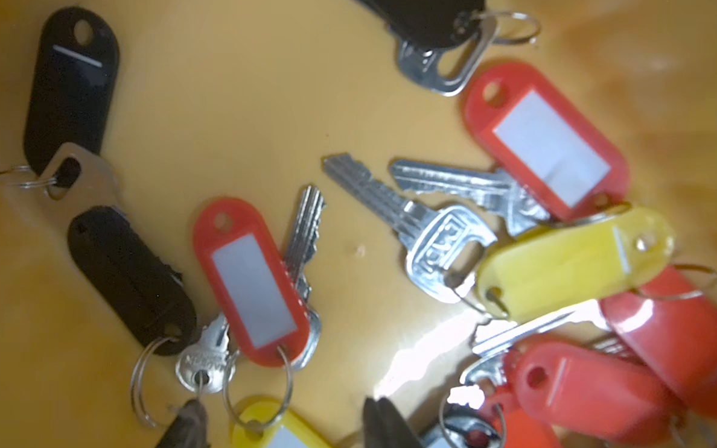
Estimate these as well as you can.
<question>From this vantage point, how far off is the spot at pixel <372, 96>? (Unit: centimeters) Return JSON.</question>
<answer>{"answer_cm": 11}</answer>
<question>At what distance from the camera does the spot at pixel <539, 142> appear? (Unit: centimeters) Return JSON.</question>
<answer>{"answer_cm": 12}</answer>
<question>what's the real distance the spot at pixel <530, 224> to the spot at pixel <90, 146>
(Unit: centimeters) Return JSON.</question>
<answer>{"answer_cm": 13}</answer>
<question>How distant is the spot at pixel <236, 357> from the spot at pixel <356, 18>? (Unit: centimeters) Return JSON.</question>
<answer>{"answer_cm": 10}</answer>
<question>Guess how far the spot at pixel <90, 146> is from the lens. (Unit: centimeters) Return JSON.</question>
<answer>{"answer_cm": 11}</answer>
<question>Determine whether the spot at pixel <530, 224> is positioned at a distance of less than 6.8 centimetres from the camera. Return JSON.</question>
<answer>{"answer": false}</answer>
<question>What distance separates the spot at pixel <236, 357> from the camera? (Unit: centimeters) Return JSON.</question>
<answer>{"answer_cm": 12}</answer>
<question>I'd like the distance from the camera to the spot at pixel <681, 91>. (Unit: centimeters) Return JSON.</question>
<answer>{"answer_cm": 11}</answer>
